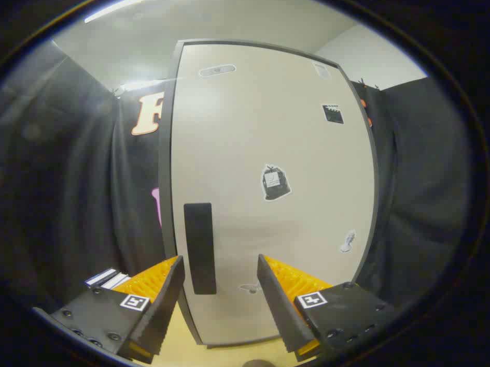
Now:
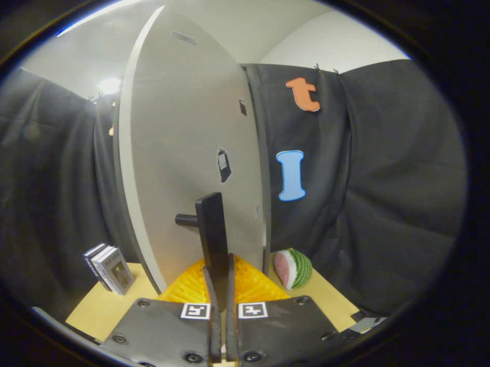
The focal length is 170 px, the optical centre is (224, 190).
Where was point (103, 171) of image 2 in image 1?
[120, 177]
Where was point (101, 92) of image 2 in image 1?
[126, 87]
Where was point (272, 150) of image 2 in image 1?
hidden
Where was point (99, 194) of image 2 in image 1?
[112, 205]
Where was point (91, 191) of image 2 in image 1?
[102, 200]
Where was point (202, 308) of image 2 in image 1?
on the gripper
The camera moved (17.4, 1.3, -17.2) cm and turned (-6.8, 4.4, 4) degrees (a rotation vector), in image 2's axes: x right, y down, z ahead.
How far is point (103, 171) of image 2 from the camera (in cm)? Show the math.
Match in image 1: (120, 177)
Lens distortion: too large to triangulate
Estimated depth ≈ 93.6 cm
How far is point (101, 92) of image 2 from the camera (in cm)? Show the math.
Match in image 1: (126, 87)
Lens distortion: too large to triangulate
Estimated depth ≈ 87.9 cm
